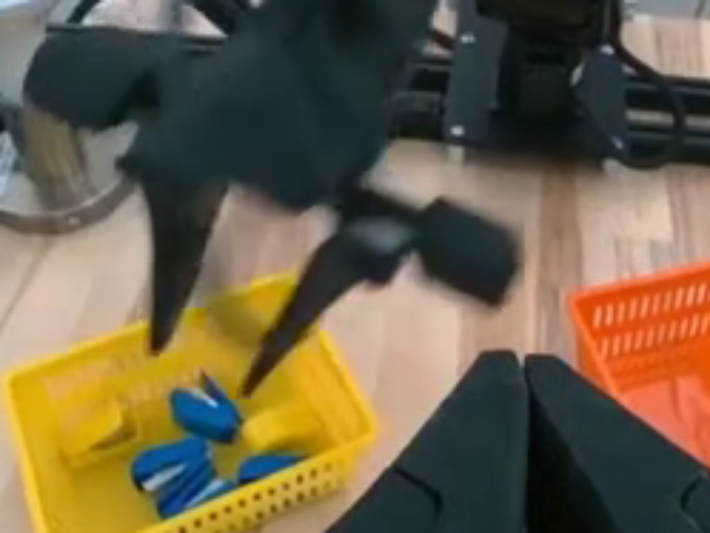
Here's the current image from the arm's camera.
Is the spot at pixel (x=528, y=180) further back in the scene than the spot at pixel (x=580, y=446)?
Yes

Is the spot at pixel (x=403, y=312) further back in the scene than the spot at pixel (x=61, y=84)?
Yes

Is the spot at pixel (x=702, y=126) further back in the scene than the spot at pixel (x=497, y=263)?
Yes

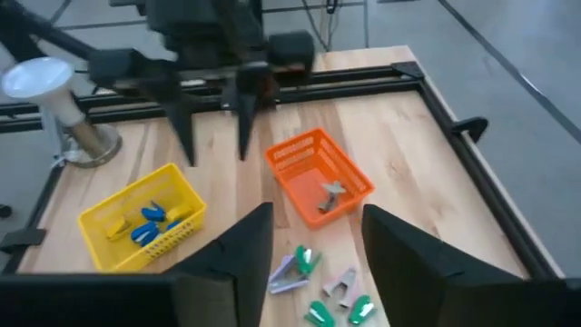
Is the spot at pixel (x=358, y=13) further back in the scene than the spot at pixel (x=216, y=138)?
Yes

Is the spot at pixel (x=273, y=30) further back in the scene than the spot at pixel (x=395, y=109)?
Yes

Is the spot at pixel (x=516, y=44) further back in the scene than the spot at pixel (x=392, y=282)?
Yes

